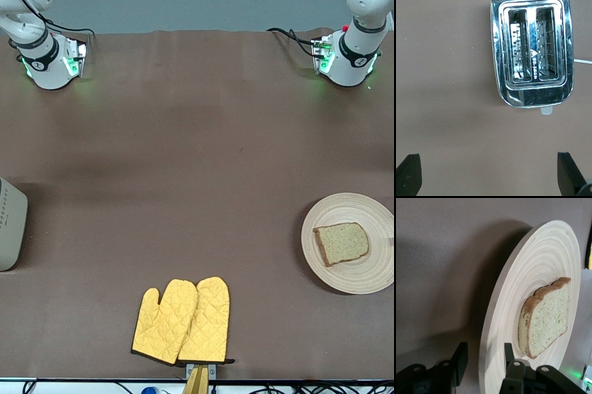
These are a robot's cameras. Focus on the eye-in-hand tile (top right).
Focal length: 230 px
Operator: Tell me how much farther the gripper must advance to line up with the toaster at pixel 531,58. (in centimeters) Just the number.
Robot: 30
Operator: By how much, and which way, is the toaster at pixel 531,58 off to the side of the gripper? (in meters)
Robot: 0.07 right
